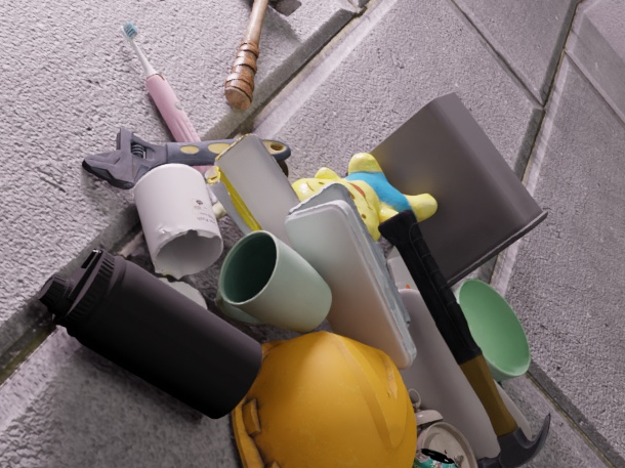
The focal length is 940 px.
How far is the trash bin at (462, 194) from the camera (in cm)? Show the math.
Edge pixels: (406, 121), (500, 251)
Real size parallel to the image plane ≈ 22.7 cm
Size in pixels = √((500 - 406)² + (251 - 121)²) = 160 px
Distance from the camera = focal length × real size / size in pixels = 940 × 22.7 / 160 = 133.4 cm
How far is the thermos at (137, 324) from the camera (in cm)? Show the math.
Edge pixels: (55, 274), (249, 390)
Real size parallel to the image plane ≈ 20.9 cm
Size in pixels = √((249 - 55)² + (390 - 274)²) = 226 px
Distance from the camera = focal length × real size / size in pixels = 940 × 20.9 / 226 = 86.9 cm
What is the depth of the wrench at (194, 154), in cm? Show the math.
Edge pixels: (91, 154), (286, 170)
Real size parallel to the image plane ≈ 22.2 cm
Size in pixels = √((286 - 91)² + (170 - 154)²) = 196 px
Distance from the camera = focal length × real size / size in pixels = 940 × 22.2 / 196 = 106.5 cm
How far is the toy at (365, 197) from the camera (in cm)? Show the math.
Edge pixels: (292, 184), (437, 208)
Real size parallel to the image plane ≈ 19.2 cm
Size in pixels = √((437 - 292)² + (208 - 184)²) = 147 px
Distance from the camera = focal length × real size / size in pixels = 940 × 19.2 / 147 = 122.8 cm
